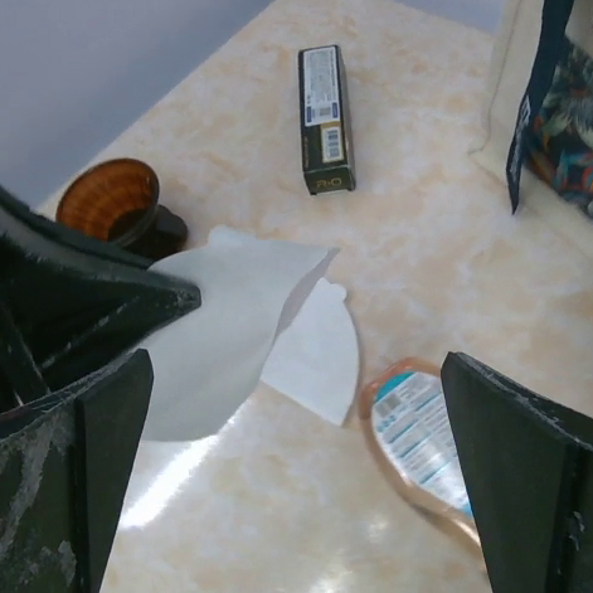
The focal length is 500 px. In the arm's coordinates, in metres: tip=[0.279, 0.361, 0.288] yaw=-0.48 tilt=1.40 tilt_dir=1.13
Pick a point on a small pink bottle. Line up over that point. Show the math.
Small pink bottle: at (417, 429)
Where the gripper would land: (376, 493)
Error right in the image ≈ 0.036 m
Error up in the image ≈ 0.035 m
Image right, in the arm's axes = (cos(yaw), sin(yaw)) = (cos(-0.48), sin(-0.48)) = (0.887, -0.462)
Image up, in the arm's axes = (-sin(yaw), cos(yaw)) = (0.462, 0.887)
Move = error right × image right + error up × image up = 0.036 × (0.887, -0.462) + 0.035 × (0.462, 0.887) = (0.048, 0.014) m
New position = tip + move = (0.279, 0.361) + (0.048, 0.014) = (0.327, 0.375) m
Distance to move = √(0.048² + 0.014²) = 0.050 m
Lined up to begin with (within 0.02 m)? 0.050 ≥ 0.02, so no
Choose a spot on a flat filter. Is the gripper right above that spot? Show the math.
Flat filter: at (316, 348)
Where the gripper would land: (376, 493)
Error right in the image ≈ -0.045 m
Error up in the image ≈ 0.123 m
Image right, in the arm's axes = (cos(yaw), sin(yaw)) = (cos(-0.48), sin(-0.48)) = (0.887, -0.462)
Image up, in the arm's axes = (-sin(yaw), cos(yaw)) = (0.462, 0.887)
Move = error right × image right + error up × image up = -0.045 × (0.887, -0.462) + 0.123 × (0.462, 0.887) = (0.017, 0.130) m
New position = tip + move = (0.279, 0.361) + (0.017, 0.130) = (0.296, 0.491) m
Distance to move = √(0.017² + 0.130²) = 0.131 m
Lined up (within 0.02 m)? 0.131 ≥ 0.02, so no
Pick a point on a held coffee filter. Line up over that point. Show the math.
Held coffee filter: at (223, 330)
Where the gripper would land: (376, 493)
Error right in the image ≈ -0.047 m
Error up in the image ≈ 0.040 m
Image right, in the arm's axes = (cos(yaw), sin(yaw)) = (cos(-0.48), sin(-0.48)) = (0.887, -0.462)
Image up, in the arm's axes = (-sin(yaw), cos(yaw)) = (0.462, 0.887)
Move = error right × image right + error up × image up = -0.047 × (0.887, -0.462) + 0.040 × (0.462, 0.887) = (-0.023, 0.057) m
New position = tip + move = (0.279, 0.361) + (-0.023, 0.057) = (0.256, 0.418) m
Distance to move = √((-0.023)² + 0.057²) = 0.061 m
Lined up to begin with (within 0.02 m)? 0.061 ≥ 0.02, so no
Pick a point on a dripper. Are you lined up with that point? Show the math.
Dripper: at (115, 197)
Where the gripper would land: (376, 493)
Error right in the image ≈ -0.243 m
Error up in the image ≈ 0.282 m
Image right, in the arm's axes = (cos(yaw), sin(yaw)) = (cos(-0.48), sin(-0.48)) = (0.887, -0.462)
Image up, in the arm's axes = (-sin(yaw), cos(yaw)) = (0.462, 0.887)
Move = error right × image right + error up × image up = -0.243 × (0.887, -0.462) + 0.282 × (0.462, 0.887) = (-0.085, 0.362) m
New position = tip + move = (0.279, 0.361) + (-0.085, 0.362) = (0.194, 0.723) m
Distance to move = √((-0.085)² + 0.362²) = 0.372 m
Lined up (within 0.02 m)? 0.372 ≥ 0.02, so no
